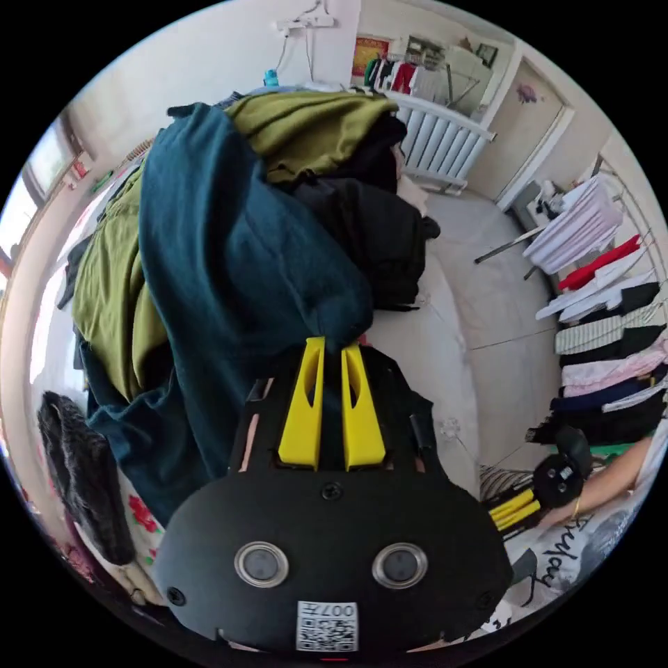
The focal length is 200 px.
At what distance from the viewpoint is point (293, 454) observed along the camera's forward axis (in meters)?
0.060

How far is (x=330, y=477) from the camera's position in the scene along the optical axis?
50mm

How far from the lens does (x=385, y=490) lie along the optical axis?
46mm

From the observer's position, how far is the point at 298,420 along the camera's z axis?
7.1 cm

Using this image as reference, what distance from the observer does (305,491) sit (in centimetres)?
4.5

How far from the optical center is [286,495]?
0.144 ft

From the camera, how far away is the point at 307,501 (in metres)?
0.043

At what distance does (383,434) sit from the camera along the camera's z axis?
6.8 cm

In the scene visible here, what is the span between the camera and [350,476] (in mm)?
50
